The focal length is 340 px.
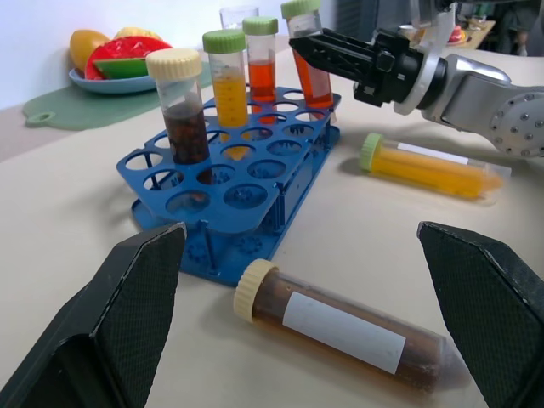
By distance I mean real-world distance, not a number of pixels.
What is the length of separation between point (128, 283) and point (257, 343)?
0.131m

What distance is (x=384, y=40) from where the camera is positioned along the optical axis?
290mm

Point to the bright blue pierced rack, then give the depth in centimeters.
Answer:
(256,184), 22.9 centimeters

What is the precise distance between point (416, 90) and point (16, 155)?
43.9cm

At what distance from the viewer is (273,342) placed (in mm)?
183

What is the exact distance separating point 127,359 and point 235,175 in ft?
0.603

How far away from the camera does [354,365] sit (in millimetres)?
170

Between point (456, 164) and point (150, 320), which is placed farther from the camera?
point (456, 164)

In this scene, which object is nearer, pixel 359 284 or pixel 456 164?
pixel 359 284

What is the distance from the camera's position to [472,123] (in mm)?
303

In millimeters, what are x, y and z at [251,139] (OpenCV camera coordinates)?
(-18, -58, 298)

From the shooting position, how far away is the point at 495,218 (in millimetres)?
254

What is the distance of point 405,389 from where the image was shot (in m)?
0.159

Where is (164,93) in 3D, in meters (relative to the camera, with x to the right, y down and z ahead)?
(-0.071, -0.074, 0.221)

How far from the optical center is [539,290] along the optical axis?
0.063 m

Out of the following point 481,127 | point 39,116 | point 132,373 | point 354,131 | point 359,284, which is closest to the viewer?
point 132,373

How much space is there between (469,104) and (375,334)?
0.791 ft

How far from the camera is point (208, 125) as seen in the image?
12.24 inches
